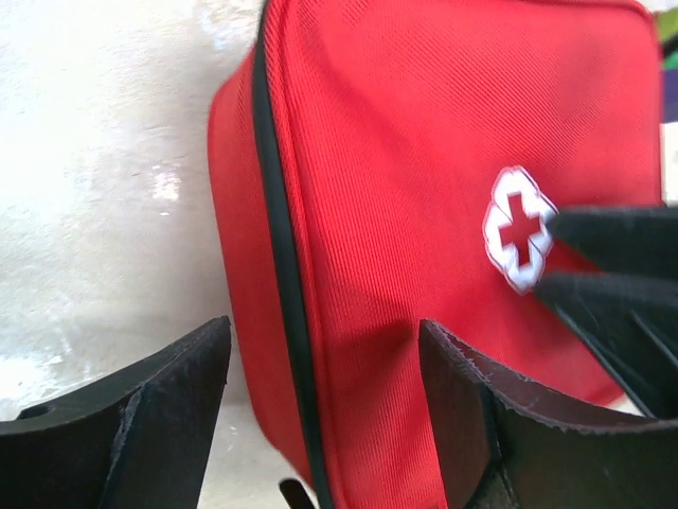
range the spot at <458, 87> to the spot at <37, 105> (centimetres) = 17.8
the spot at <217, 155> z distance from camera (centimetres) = 18.7
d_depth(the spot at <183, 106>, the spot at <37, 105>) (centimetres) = 2.9
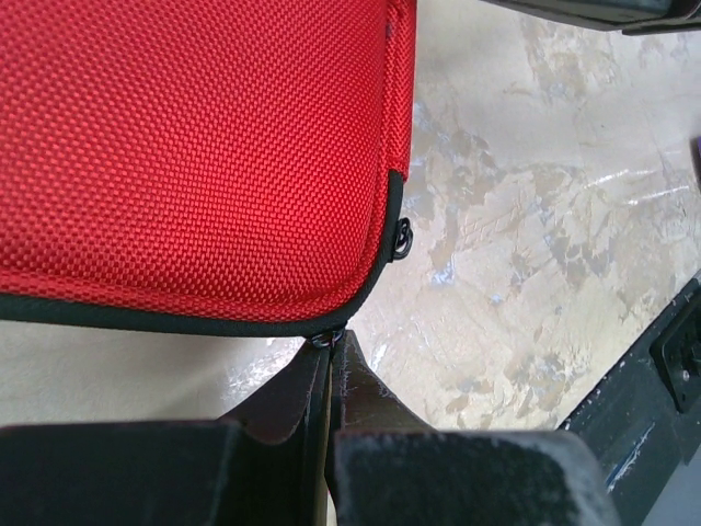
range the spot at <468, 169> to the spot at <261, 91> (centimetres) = 20.2
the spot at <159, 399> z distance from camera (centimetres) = 17.1
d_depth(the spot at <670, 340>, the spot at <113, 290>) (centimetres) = 28.8
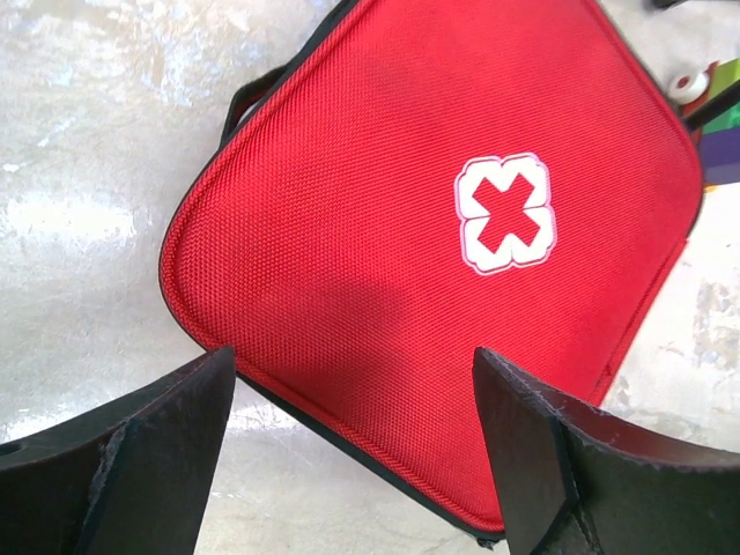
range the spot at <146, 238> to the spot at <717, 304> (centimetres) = 48.3
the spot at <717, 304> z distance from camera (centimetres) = 42.2
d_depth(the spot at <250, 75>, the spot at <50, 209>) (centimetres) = 3.7
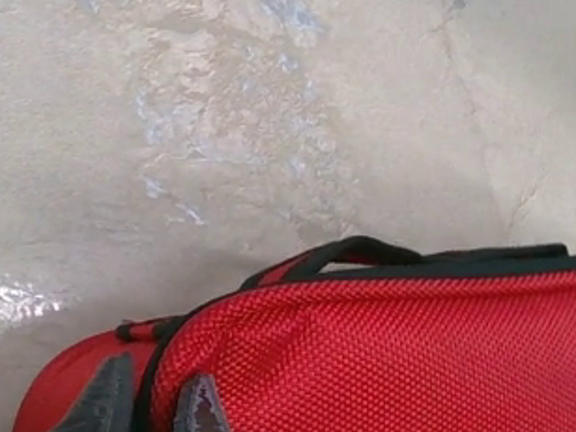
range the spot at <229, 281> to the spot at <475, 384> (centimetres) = 10.4
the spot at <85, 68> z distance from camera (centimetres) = 23.5
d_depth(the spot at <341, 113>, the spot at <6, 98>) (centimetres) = 7.7
